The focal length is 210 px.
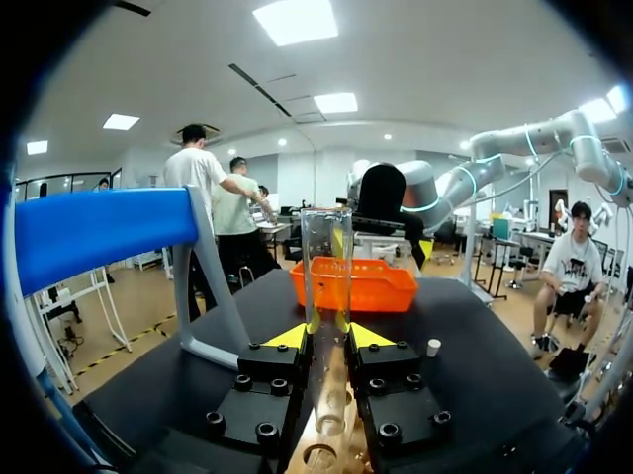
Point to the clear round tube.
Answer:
[326, 257]

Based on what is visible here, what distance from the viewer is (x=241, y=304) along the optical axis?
481 millimetres

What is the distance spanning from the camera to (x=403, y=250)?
3.326 meters

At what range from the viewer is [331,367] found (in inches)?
3.66

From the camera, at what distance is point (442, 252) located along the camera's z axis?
14.221 feet

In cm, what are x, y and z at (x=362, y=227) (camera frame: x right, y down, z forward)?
(5.3, -3.0, 31.1)

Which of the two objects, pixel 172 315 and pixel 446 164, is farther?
pixel 446 164

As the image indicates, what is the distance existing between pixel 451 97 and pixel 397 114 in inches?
43.84

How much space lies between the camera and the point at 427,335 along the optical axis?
1.159ft

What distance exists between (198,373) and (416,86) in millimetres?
3198

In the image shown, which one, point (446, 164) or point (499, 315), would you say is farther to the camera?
point (446, 164)

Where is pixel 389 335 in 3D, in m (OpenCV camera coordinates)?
(0.118, 0.167, 0.363)

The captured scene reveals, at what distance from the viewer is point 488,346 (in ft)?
0.914

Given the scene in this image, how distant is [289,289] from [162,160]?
496.9cm

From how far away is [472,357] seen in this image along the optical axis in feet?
0.855

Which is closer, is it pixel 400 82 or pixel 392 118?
pixel 400 82

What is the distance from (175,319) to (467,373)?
2.228 meters

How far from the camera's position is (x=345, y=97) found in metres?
2.425
